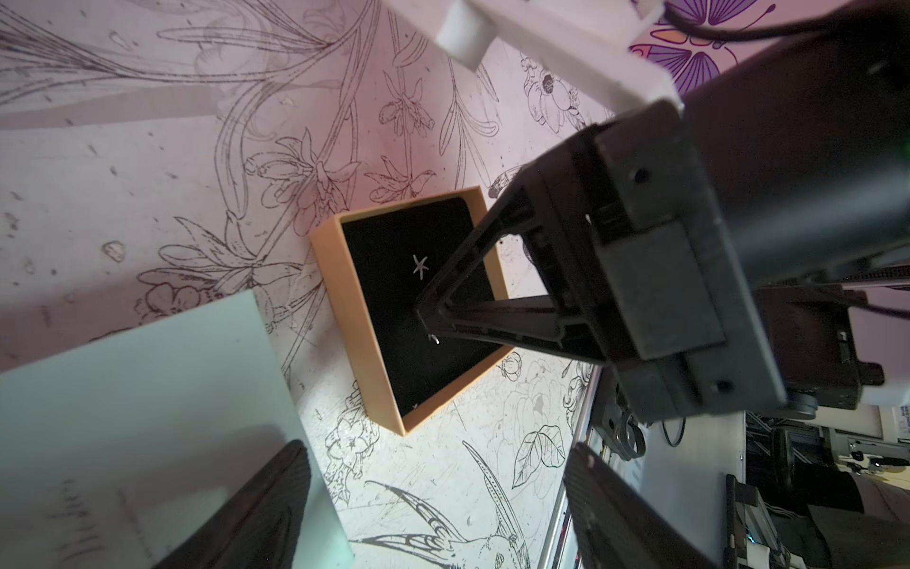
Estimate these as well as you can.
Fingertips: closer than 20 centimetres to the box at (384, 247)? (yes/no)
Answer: Yes
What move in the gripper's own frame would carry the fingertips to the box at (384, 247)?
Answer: 2.5 centimetres left, 3.5 centimetres up, 7.2 centimetres forward
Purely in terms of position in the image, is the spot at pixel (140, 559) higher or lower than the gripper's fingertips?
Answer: Lower
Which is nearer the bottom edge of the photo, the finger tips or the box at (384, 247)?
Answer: The finger tips
